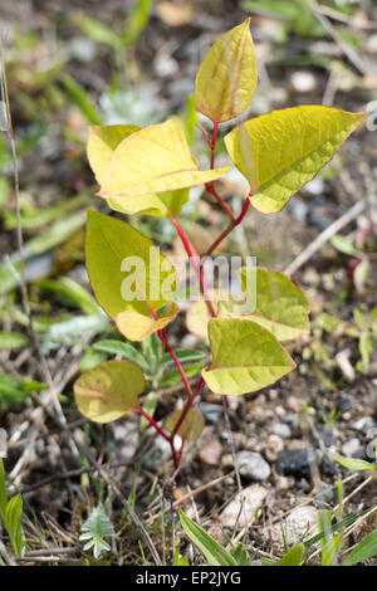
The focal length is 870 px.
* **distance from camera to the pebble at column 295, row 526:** 525 mm
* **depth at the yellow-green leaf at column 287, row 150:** 447 mm
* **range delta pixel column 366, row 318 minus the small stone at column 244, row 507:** 85 mm
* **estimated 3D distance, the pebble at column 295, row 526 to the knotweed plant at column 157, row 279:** 174 mm
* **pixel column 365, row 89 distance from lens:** 782 mm
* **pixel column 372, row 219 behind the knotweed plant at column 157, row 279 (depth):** 210 mm
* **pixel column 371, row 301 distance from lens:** 643 mm
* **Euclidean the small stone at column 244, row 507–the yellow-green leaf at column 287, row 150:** 228 mm
